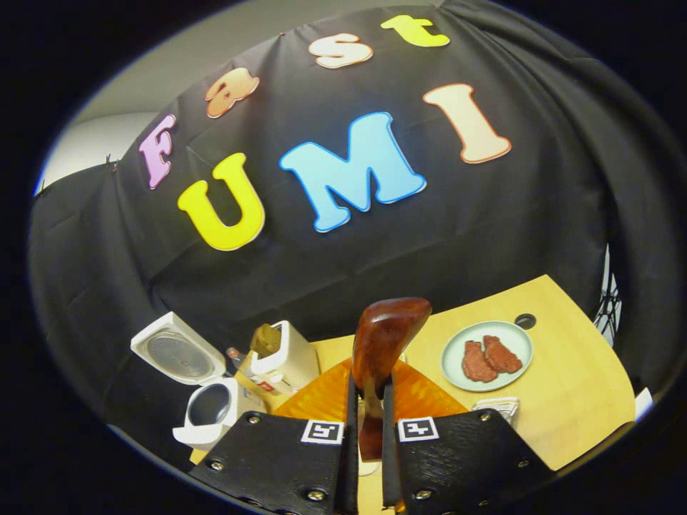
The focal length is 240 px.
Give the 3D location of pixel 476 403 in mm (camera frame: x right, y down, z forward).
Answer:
(214, 281, 263)

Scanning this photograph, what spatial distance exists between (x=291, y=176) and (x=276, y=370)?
0.59 meters

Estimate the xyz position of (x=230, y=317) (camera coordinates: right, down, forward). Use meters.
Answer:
(-0.471, 0.277, 0.844)

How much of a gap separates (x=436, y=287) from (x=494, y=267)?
20.5cm

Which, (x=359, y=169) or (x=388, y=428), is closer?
(x=388, y=428)

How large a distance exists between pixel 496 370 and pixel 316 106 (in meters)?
0.87

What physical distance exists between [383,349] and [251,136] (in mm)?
756

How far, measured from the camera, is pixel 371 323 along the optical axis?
80mm

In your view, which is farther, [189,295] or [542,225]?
[189,295]

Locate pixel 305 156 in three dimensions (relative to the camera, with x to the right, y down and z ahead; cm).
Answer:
(-11.7, -33.1, 60.5)

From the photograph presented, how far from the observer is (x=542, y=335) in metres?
0.34

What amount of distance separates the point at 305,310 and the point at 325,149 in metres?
0.61

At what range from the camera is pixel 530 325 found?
0.38 metres

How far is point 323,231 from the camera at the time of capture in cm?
69.9

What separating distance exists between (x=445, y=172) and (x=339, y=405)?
2.159 feet

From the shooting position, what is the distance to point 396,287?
72.0cm

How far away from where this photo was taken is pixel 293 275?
0.76 meters

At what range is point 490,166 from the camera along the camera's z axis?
515mm

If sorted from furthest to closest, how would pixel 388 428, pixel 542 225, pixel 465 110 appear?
pixel 542 225 → pixel 465 110 → pixel 388 428

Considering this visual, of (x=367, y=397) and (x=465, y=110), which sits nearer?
(x=367, y=397)

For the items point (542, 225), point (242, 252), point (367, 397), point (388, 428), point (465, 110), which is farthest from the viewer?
point (242, 252)

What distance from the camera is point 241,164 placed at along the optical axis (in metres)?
0.62

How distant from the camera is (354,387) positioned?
99 mm
